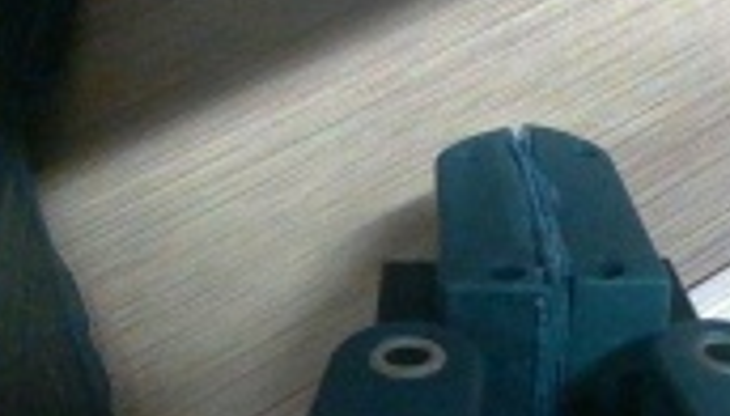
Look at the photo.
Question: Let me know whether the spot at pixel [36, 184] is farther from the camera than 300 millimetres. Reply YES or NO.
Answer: NO

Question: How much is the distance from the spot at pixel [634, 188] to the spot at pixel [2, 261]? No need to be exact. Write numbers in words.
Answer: seventy-five millimetres

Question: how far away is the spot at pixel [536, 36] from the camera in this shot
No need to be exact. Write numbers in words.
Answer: one hundred thirty-three millimetres

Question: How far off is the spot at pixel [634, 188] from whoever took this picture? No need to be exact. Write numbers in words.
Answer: one hundred eighteen millimetres

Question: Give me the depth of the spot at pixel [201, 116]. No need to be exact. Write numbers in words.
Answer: one hundred thirty-five millimetres

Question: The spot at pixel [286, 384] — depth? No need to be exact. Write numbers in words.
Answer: one hundred twelve millimetres

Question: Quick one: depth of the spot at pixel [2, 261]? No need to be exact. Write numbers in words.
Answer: ninety-seven millimetres

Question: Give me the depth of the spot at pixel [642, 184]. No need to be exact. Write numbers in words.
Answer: one hundred eighteen millimetres

